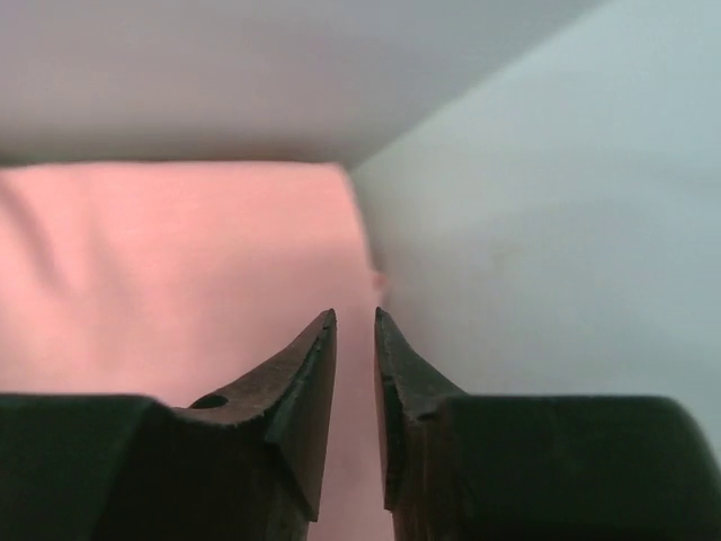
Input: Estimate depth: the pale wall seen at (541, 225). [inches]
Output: about 5.5 inches
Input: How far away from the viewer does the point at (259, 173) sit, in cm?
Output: about 17.1 centimetres
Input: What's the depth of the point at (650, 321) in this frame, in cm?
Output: about 11.7 centimetres
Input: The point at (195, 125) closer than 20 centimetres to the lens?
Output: yes
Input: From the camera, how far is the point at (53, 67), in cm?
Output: about 10.6 centimetres
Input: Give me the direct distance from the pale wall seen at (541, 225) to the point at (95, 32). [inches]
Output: about 5.1 inches
